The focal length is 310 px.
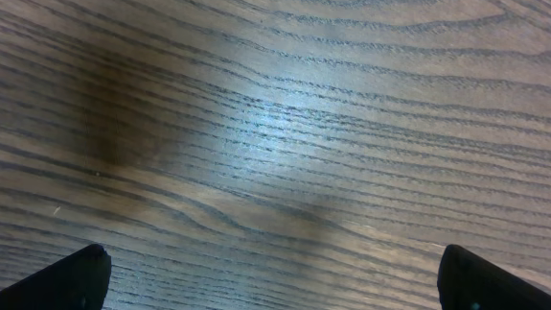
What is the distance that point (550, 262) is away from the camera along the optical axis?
7.10 inches

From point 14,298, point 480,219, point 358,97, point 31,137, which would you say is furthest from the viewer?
point 480,219

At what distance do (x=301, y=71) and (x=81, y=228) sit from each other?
10.9cm

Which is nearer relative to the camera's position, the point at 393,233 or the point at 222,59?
the point at 222,59

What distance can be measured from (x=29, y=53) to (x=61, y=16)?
0.02 m

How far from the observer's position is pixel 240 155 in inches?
5.15

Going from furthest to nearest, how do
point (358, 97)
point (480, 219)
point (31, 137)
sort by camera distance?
1. point (480, 219)
2. point (358, 97)
3. point (31, 137)

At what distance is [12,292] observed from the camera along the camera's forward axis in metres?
0.06

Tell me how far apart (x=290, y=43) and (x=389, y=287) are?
5.01 inches

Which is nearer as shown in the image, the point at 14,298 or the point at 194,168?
the point at 14,298

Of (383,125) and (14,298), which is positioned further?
(383,125)

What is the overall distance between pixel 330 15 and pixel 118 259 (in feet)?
0.44

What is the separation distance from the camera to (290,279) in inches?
5.66

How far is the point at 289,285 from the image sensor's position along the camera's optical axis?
0.473 feet

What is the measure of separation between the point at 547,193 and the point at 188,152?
0.19m

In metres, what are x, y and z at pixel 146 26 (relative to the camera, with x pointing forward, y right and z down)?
(0.116, -0.049, -0.049)

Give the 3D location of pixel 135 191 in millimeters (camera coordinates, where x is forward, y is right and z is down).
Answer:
(123, -56, 14)

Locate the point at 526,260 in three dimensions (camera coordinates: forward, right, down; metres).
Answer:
(0.176, 0.141, 0.059)

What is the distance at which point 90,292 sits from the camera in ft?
0.28

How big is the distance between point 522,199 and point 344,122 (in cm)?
11.5

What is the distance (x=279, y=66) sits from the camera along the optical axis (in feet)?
0.43

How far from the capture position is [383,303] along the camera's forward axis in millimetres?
158

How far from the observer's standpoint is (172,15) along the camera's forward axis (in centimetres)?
11.8
